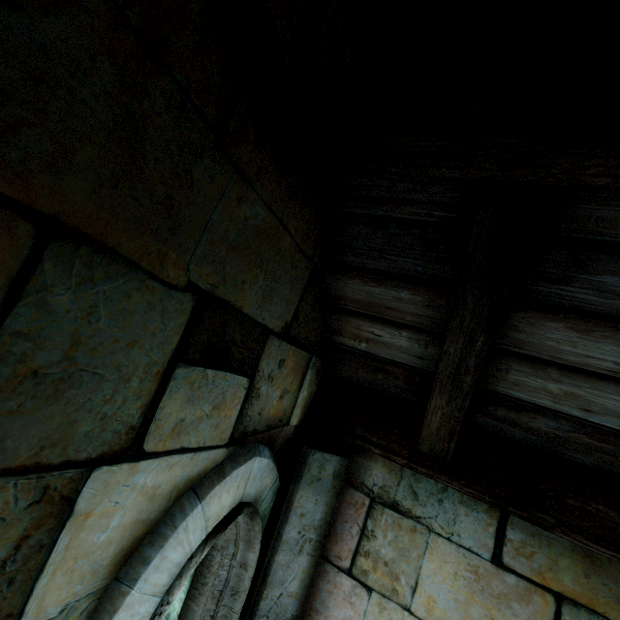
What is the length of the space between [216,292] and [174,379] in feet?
1.04

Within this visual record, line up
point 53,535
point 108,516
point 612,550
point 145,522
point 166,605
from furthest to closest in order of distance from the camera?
1. point 612,550
2. point 166,605
3. point 145,522
4. point 108,516
5. point 53,535

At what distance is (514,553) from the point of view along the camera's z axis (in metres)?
1.63

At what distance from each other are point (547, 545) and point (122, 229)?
2.34m

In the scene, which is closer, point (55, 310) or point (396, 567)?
point (55, 310)

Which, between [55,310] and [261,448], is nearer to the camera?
[55,310]

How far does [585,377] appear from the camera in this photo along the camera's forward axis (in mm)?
1365

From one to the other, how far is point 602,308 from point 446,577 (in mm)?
1597

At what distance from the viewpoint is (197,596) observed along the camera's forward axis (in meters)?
1.73

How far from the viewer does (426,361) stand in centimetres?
173

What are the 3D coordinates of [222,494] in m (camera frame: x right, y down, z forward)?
(-0.38, 0.79, 1.33)

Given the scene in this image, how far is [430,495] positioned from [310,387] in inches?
37.2

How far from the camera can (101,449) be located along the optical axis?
832 millimetres

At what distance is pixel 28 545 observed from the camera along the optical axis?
0.73 meters

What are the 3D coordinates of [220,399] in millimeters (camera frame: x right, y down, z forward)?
(-359, 359, 1240)

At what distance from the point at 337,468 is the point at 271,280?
1285mm

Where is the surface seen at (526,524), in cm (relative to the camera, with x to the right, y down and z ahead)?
(115, 114, 165)

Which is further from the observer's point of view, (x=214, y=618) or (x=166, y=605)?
(x=214, y=618)

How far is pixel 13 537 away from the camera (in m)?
0.69

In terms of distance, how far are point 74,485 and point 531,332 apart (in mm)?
1734

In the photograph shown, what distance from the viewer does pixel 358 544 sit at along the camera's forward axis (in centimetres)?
188

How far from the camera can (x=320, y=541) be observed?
185 cm

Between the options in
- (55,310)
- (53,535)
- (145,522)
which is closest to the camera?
(55,310)
